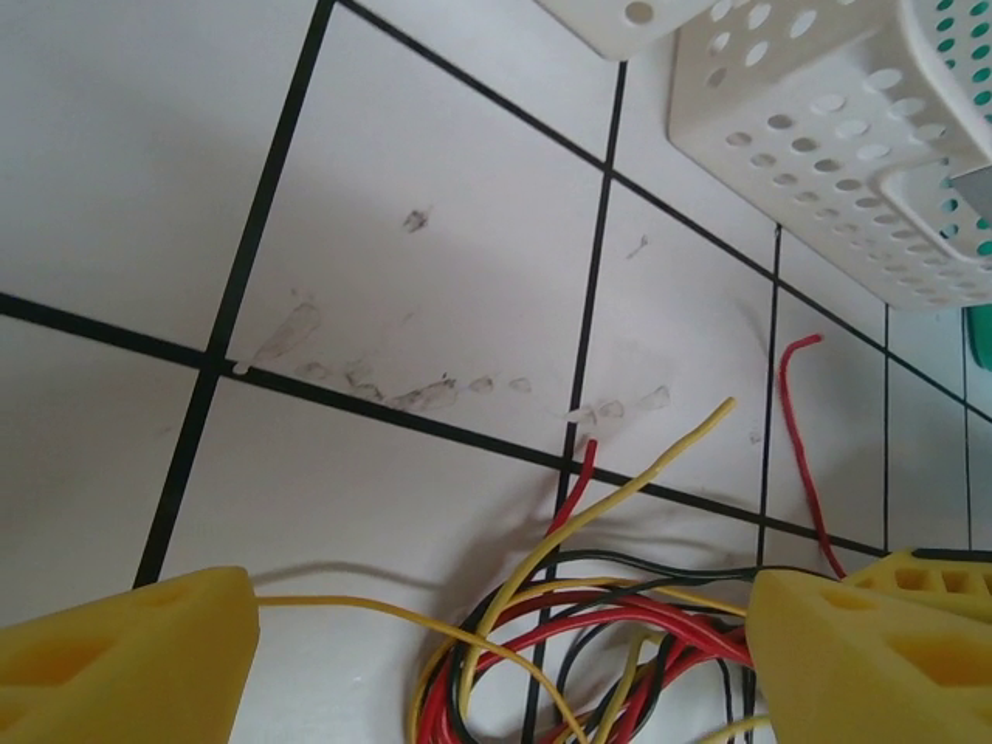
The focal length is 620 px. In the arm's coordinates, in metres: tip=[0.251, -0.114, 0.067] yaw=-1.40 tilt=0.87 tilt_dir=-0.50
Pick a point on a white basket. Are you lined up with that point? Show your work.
White basket: pixel (825, 107)
Where the gripper would land if it went straight down: (350, 561)
Offset right in the image ~ 0.123 m
Offset up in the image ~ 0.131 m
Image right, in the arm's axes = (cos(yaw), sin(yaw)) = (cos(-1.40), sin(-1.40)) = (0.170, -0.985)
Image up, in the arm's axes = (-sin(yaw), cos(yaw)) = (0.985, 0.170)
Move = offset right * image right + offset up * image up = 0.123 * (0.170, -0.985) + 0.131 * (0.985, 0.170) = (0.150, -0.099) m
New position = tip + move = (0.251, -0.114) + (0.150, -0.099) = (0.401, -0.213) m
Length of the move = sqrt(0.150**2 + (-0.099)**2) = 0.180 m
Lined up (within 0.02 m)? 0.180 >= 0.02, so no
